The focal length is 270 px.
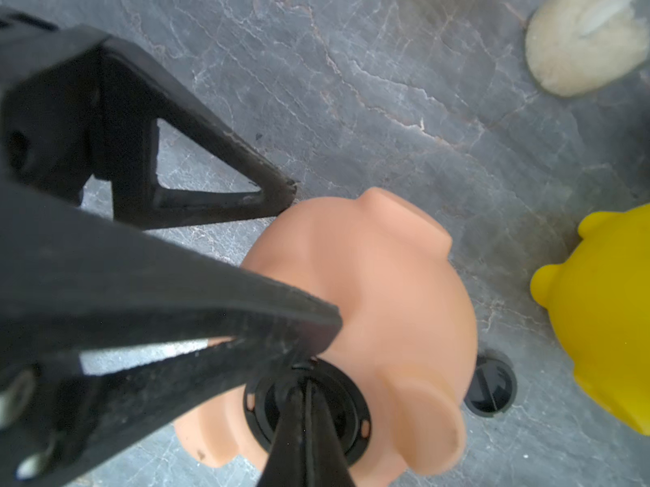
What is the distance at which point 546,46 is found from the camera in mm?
179

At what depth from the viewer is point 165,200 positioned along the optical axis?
114mm

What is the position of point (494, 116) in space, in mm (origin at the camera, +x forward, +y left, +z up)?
(193, -112, 80)

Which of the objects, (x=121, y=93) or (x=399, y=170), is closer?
(x=121, y=93)

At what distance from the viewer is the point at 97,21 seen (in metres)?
0.161

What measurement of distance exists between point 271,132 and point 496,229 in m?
0.163

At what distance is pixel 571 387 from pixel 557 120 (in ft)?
0.568

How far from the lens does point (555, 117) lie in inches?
7.80

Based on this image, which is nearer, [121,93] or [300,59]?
[121,93]

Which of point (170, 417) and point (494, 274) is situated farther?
point (494, 274)

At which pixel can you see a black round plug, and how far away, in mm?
[345, 407], 88 mm

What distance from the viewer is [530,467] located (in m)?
0.207

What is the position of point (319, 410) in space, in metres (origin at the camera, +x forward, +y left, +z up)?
(0.079, 0.002, -0.045)

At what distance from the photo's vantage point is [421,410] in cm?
7.5

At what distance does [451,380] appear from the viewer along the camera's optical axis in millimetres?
85

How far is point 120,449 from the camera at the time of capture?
0.057m

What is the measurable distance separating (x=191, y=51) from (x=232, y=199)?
118 millimetres

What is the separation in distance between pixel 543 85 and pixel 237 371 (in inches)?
9.53
